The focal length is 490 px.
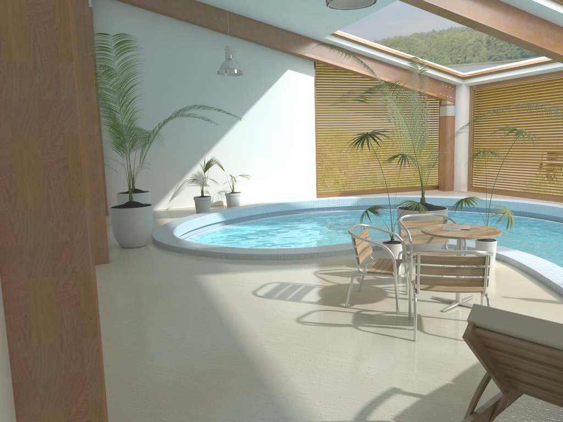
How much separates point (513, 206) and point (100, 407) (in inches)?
437

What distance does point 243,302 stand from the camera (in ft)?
15.9

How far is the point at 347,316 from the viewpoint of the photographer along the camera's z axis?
4385 mm

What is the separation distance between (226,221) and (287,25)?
4986 mm

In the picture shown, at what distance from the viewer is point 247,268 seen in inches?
243

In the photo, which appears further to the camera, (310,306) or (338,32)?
(338,32)

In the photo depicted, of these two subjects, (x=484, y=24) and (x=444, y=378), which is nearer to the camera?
(x=444, y=378)

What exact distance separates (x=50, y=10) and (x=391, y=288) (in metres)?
4.31

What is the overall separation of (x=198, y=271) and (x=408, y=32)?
16251mm

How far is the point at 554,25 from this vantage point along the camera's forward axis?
343 inches

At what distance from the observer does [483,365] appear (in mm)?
2149

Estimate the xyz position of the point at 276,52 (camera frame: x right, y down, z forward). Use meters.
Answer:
(-0.13, -4.07, 12.50)

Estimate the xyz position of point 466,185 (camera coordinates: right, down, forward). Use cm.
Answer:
(540, -73, 1423)

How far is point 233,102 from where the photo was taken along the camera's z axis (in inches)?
484

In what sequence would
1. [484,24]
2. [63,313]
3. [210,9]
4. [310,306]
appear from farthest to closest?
[210,9] > [484,24] > [310,306] > [63,313]

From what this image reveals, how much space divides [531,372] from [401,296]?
9.21 feet

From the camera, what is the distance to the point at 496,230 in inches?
175

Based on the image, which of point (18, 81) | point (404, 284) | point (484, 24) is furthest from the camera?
point (484, 24)

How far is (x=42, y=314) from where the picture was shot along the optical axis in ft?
5.80

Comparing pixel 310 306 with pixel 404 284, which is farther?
pixel 404 284

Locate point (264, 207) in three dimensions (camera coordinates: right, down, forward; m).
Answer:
(-0.41, -0.09, 11.85)

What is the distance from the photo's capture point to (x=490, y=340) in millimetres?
2023

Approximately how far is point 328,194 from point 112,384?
10.8 metres
